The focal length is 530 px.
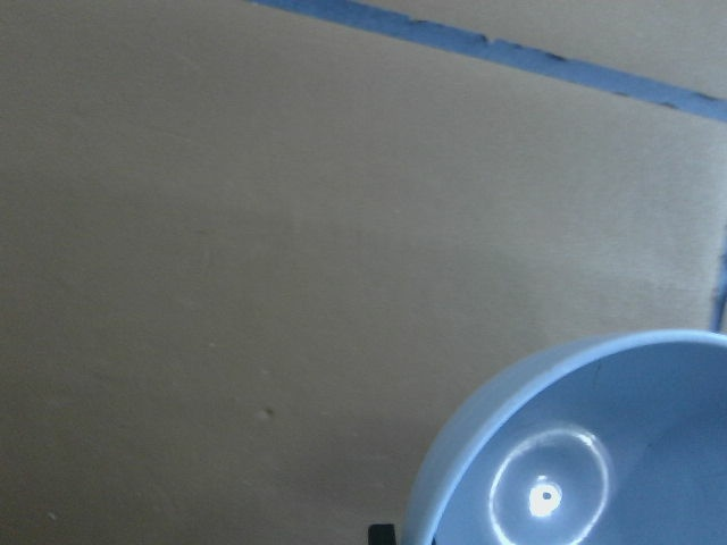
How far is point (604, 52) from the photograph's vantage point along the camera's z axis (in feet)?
0.73

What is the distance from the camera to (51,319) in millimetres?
192

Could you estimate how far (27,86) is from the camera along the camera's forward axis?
7.33 inches

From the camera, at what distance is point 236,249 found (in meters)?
0.20

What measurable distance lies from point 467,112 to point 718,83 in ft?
0.39

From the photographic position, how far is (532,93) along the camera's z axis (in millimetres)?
219

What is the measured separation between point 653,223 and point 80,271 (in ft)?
0.77

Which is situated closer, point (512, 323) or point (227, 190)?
point (227, 190)

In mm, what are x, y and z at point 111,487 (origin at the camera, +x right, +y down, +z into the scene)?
(-95, 80, 199)

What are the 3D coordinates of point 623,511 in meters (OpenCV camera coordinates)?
(0.096, 0.088, 0.195)

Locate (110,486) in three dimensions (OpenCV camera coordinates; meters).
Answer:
(-0.096, 0.080, 0.199)

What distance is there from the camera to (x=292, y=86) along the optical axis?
0.664ft

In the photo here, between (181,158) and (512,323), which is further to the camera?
(512,323)

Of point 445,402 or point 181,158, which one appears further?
point 445,402

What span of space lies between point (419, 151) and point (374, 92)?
29mm

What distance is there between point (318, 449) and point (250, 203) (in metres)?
0.10

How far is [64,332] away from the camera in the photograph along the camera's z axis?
19.3 centimetres

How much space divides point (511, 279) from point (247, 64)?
0.14 m

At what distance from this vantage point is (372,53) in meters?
0.21

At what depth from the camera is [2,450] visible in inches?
7.56

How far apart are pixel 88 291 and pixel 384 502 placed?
143 mm
